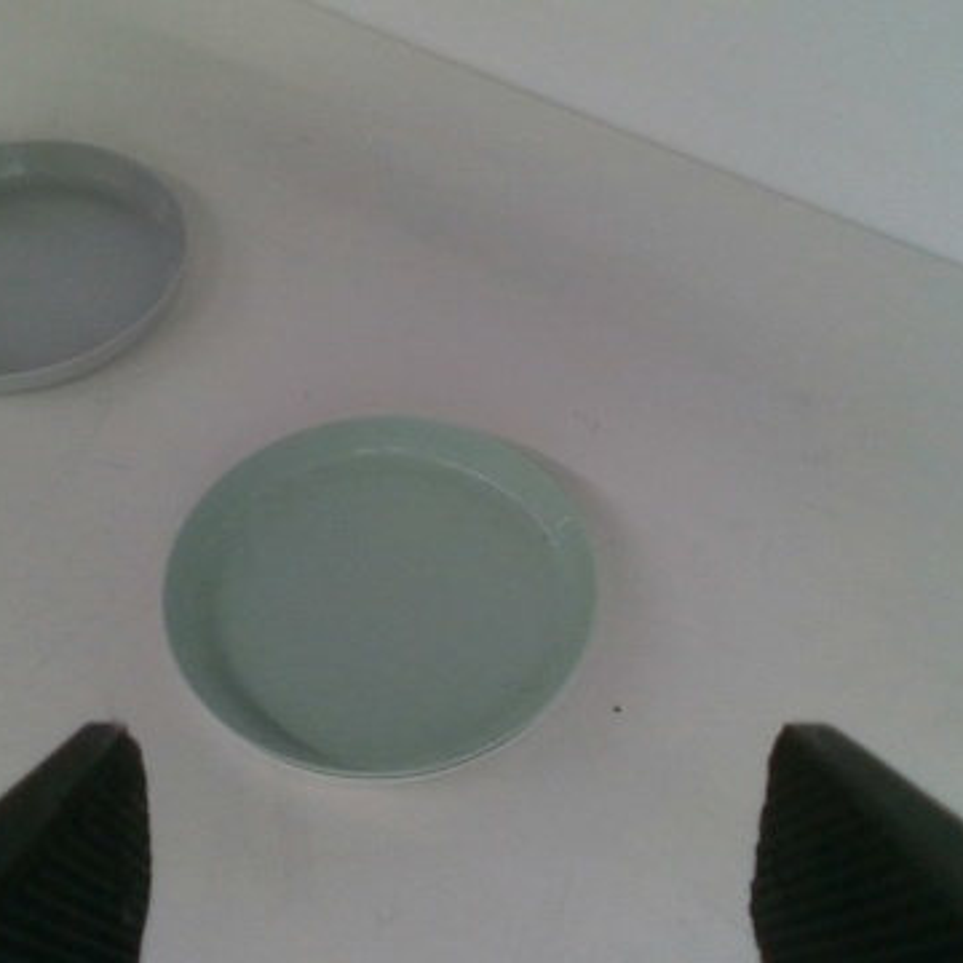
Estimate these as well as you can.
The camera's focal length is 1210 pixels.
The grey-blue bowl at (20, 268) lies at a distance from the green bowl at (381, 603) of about 0.299 m.
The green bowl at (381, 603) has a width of 0.183 m.
